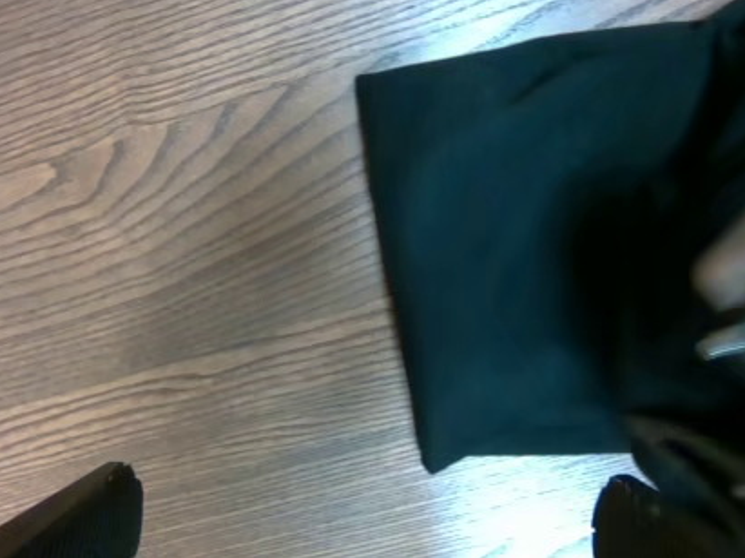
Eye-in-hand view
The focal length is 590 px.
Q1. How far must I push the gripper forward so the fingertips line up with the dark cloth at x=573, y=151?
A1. Estimated 22.5 centimeters.

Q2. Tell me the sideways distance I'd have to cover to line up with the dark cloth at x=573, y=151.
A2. That's 10.2 centimeters right.

